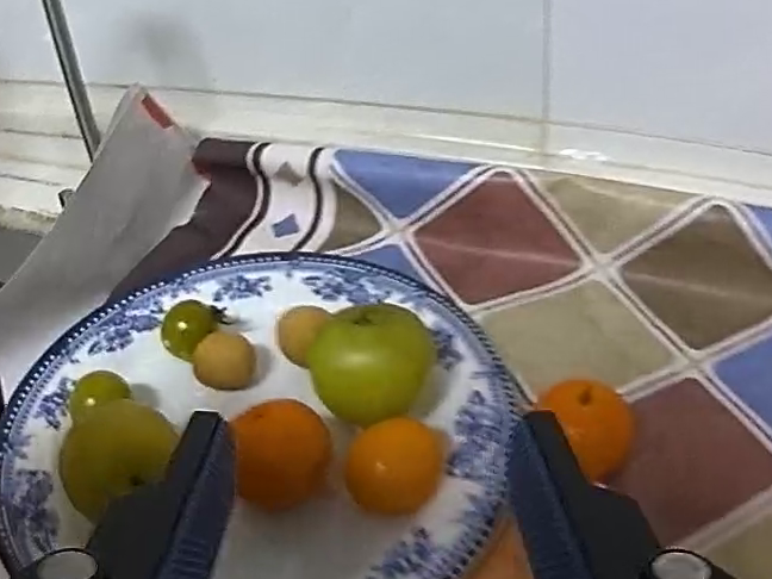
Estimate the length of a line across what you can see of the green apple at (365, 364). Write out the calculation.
Actual size ≈ 4.8 cm
Edge pixels: (312, 381), (433, 343)
Size in pixels = √((433 − 312)² + (381 − 343)²) = 127 px
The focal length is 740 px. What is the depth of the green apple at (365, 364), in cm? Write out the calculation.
Distance = focal length × actual size ÷ size in pixels = 740 × 4.8 ÷ 127 = 28.0 cm
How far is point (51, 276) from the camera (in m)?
0.35
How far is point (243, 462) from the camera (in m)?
0.25
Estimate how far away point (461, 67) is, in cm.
37.3
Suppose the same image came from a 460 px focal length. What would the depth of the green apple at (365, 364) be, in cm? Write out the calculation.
Distance = focal length × actual size ÷ size in pixels = 460 × 4.8 ÷ 127 = 17.4 cm
